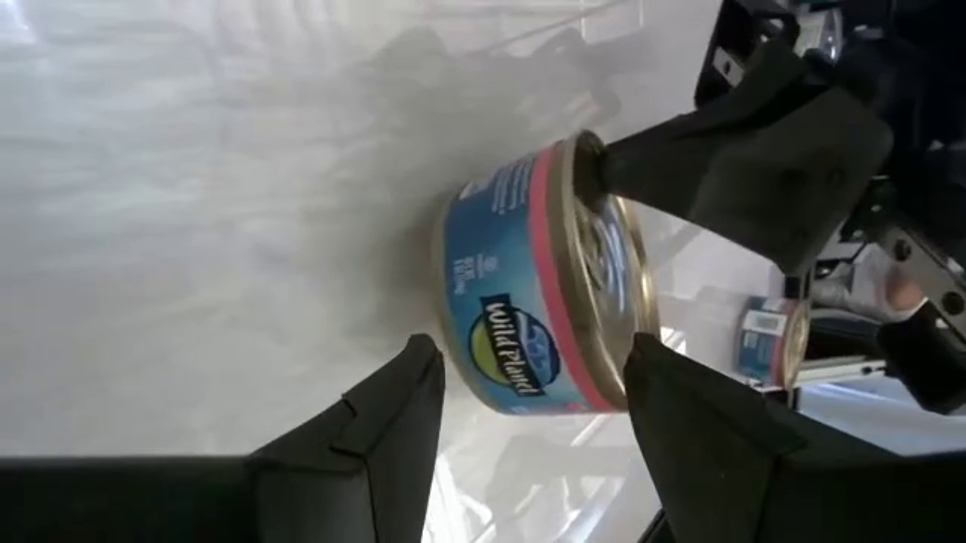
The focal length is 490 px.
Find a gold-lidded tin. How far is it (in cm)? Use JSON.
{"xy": [548, 303], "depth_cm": 12.0}
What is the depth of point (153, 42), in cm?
10.0
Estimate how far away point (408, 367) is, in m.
0.088
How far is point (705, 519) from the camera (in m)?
0.073
